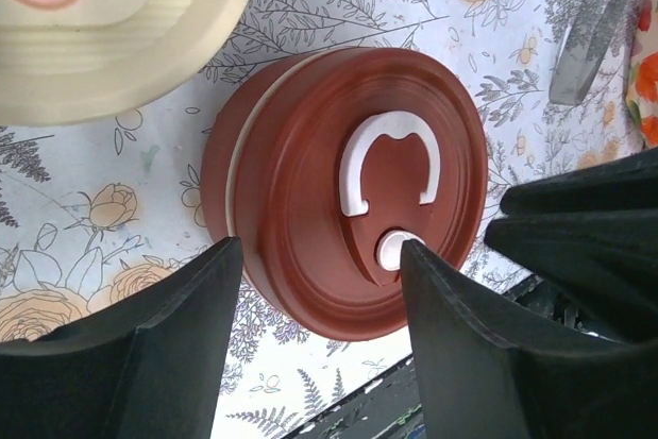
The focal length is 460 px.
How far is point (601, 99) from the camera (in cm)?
38.2
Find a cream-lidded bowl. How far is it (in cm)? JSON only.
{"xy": [46, 24], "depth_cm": 10.4}
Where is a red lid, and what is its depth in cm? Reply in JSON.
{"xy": [343, 168], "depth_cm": 15.9}
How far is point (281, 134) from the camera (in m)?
0.146
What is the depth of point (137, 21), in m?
0.118
